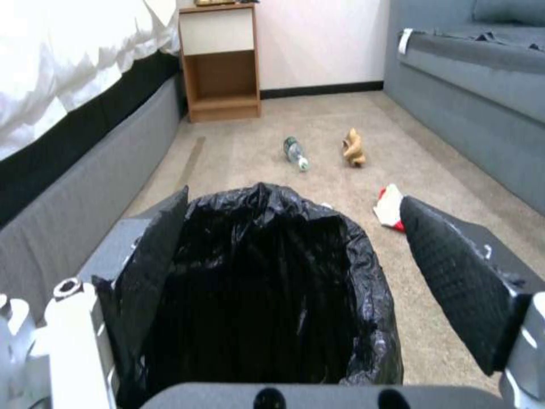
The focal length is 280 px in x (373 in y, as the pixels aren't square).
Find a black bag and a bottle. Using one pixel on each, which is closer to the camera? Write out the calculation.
Black bag: pixel (252, 286), depth ≈ 35.8 cm
Bottle: pixel (292, 148), depth ≈ 110.8 cm
Comparison: 35.8 < 110.8
Closer: black bag
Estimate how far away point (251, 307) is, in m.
0.36
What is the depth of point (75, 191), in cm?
70.2
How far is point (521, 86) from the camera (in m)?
0.80
